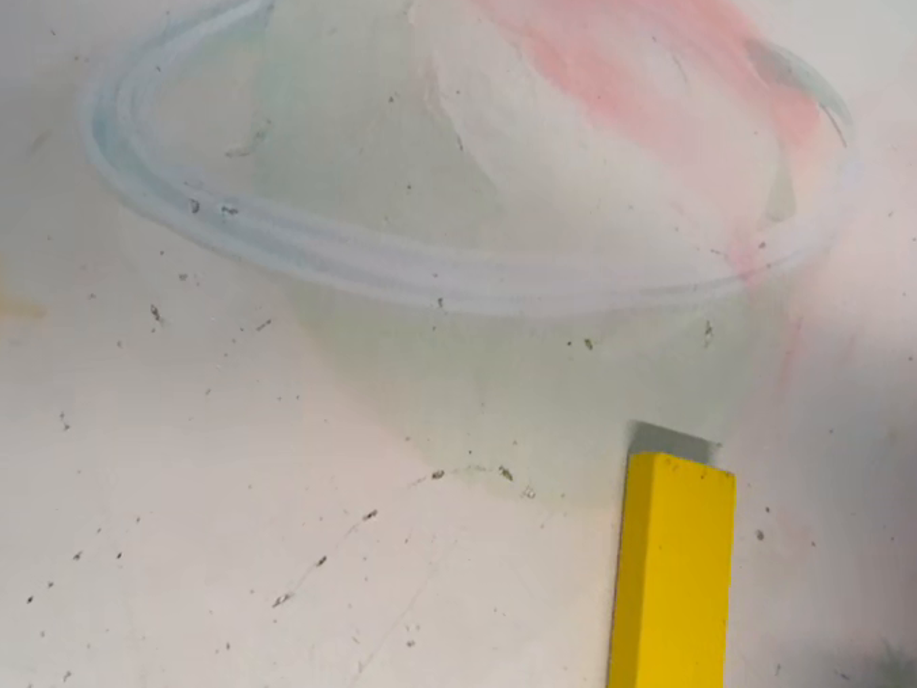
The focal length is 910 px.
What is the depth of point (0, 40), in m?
0.23
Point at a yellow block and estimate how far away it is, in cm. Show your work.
Location: (677, 525)
Edge pixels: (614, 630), (724, 640)
Apparent size = √((724 − 614)² + (640 − 630)²) = 110 px
Physical size ≈ 3.2 cm
Depth = focal length × physical size ÷ apparent size = 910 × 3.2 ÷ 110 = 26.5 cm
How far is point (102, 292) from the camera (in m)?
0.23
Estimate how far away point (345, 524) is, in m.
0.24
